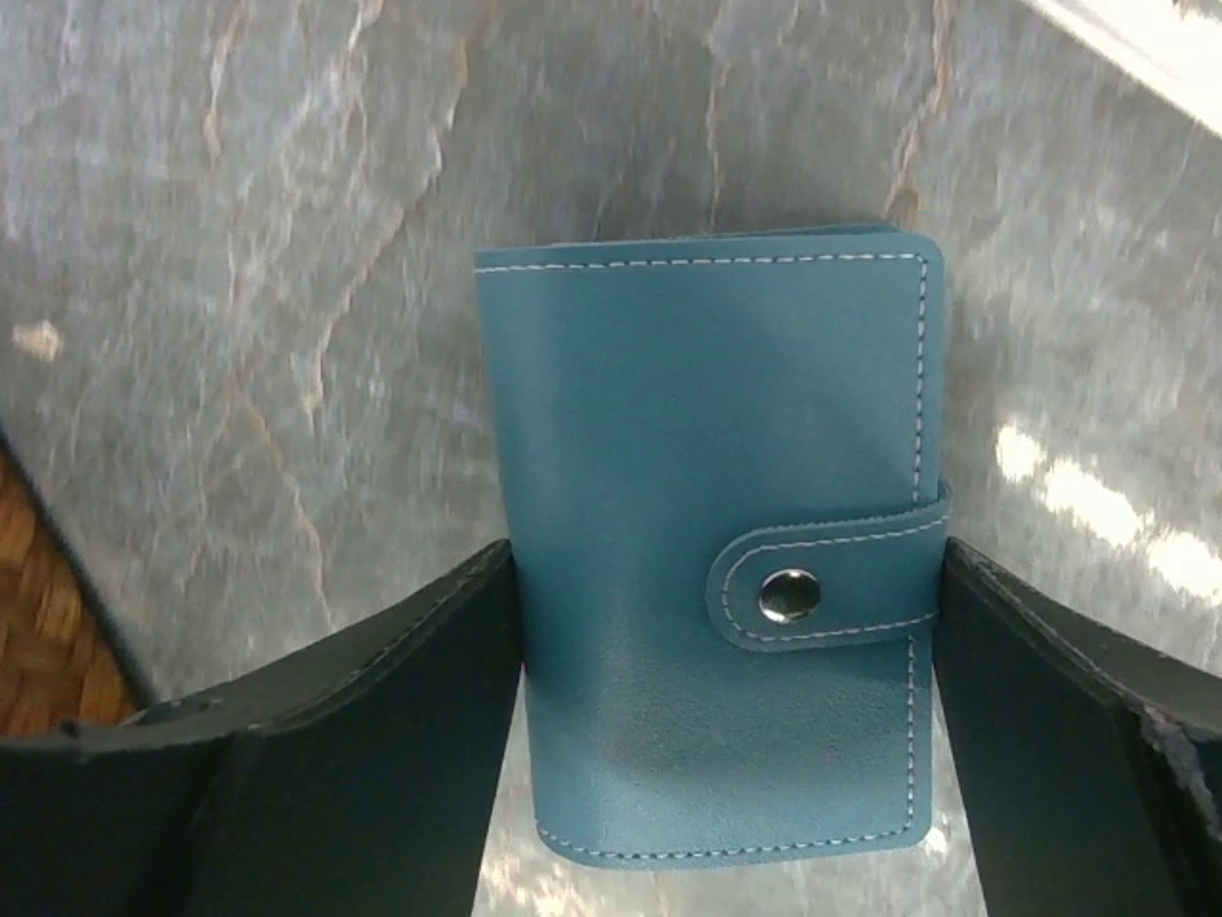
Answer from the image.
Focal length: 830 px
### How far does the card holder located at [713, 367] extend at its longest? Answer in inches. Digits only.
4.1

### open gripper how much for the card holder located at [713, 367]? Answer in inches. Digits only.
2.7

